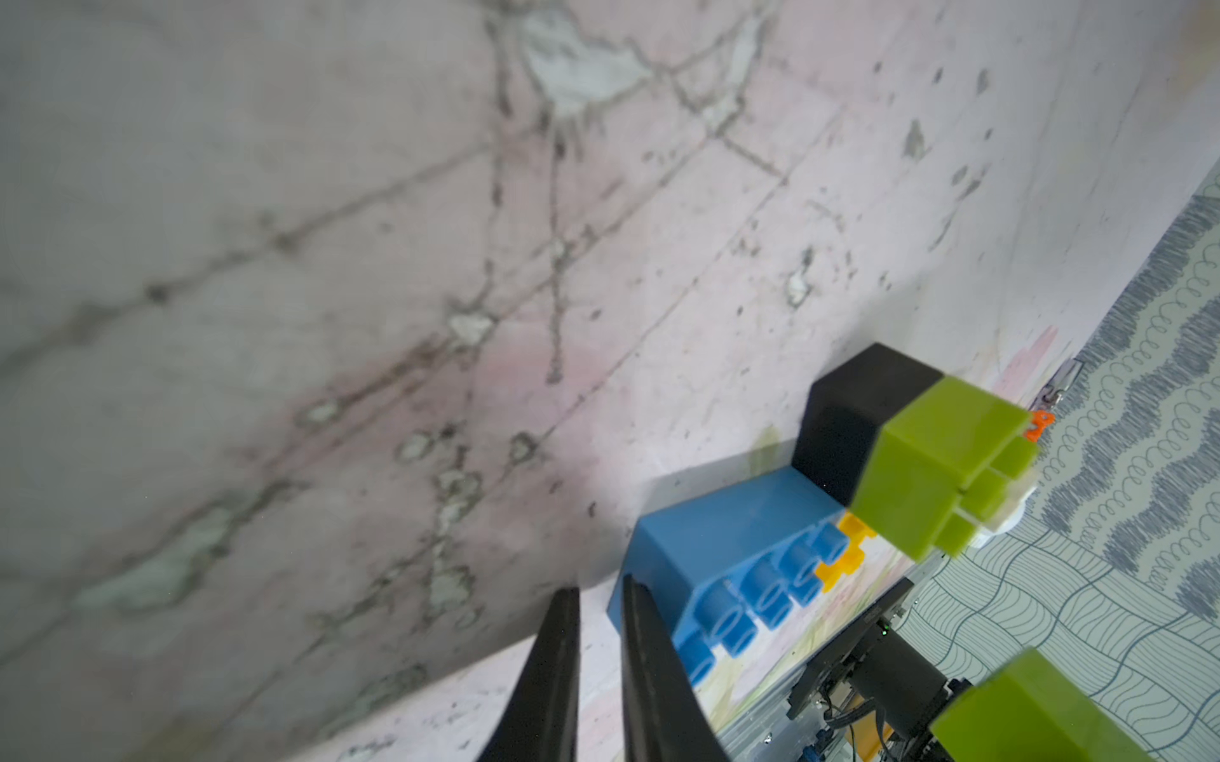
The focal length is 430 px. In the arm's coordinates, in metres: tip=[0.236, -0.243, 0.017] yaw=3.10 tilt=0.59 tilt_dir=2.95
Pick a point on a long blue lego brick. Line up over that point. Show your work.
Long blue lego brick: pixel (726, 554)
Spot straight below the gripper: (588, 593)
Offset right in the picture ≈ 0.024 m
Offset up in the picture ≈ 0.013 m
Picture right, in the arm's axes = (cos(yaw), sin(yaw)) = (cos(3.10), sin(3.10)) = (-0.999, 0.042)
Picture up, in the arm's axes = (-sin(yaw), cos(yaw)) = (-0.042, -0.999)
Move = offset right × picture right + offset up × picture up = 0.024 × (-0.999, 0.042) + 0.013 × (-0.042, -0.999) = (-0.025, -0.012) m
New position = tip + move = (0.236, -0.243) + (-0.025, -0.012) = (0.211, -0.255) m
Distance to move = √((-0.025)² + (-0.012)²) = 0.028 m
Lined up to begin with (within 0.02 m)? 0.028 ≥ 0.02, so no
